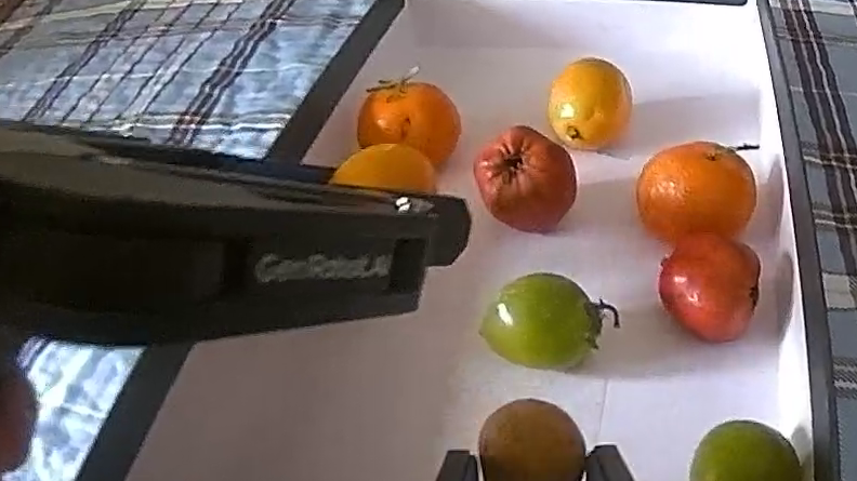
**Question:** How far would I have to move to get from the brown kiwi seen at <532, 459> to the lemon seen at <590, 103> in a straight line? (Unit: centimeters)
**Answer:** 18.7 cm

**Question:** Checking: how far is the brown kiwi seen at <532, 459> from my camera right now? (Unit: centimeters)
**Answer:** 13.3 cm

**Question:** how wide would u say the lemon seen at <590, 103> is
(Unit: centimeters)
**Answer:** 3.1 cm

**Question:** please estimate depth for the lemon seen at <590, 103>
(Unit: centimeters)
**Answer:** 29.2 cm

